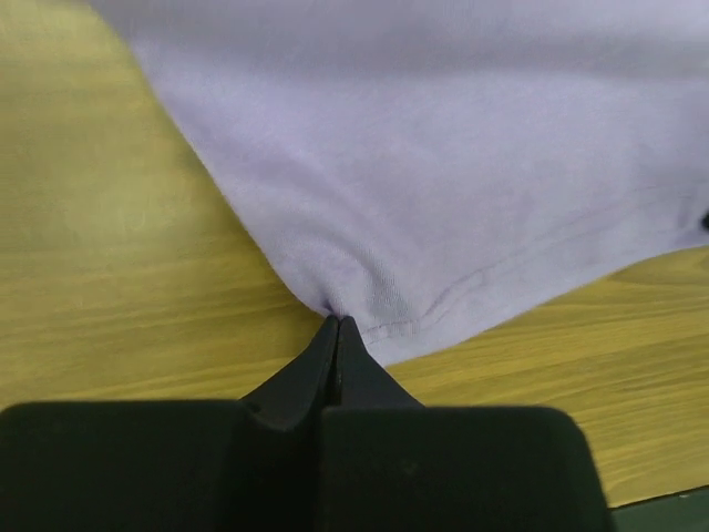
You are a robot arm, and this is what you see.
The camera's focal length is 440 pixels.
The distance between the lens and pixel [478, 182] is 0.152 metres.
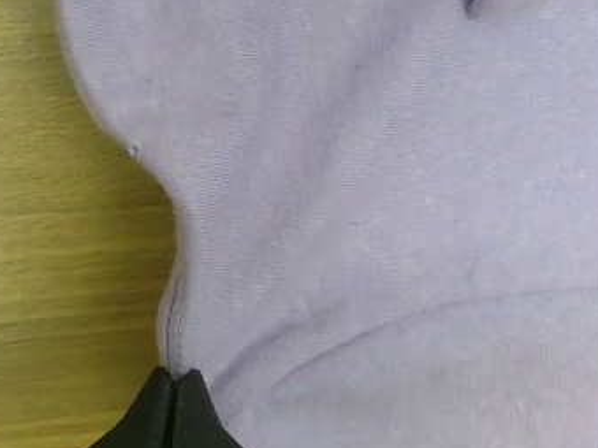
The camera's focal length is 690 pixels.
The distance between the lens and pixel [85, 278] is 0.162 metres.
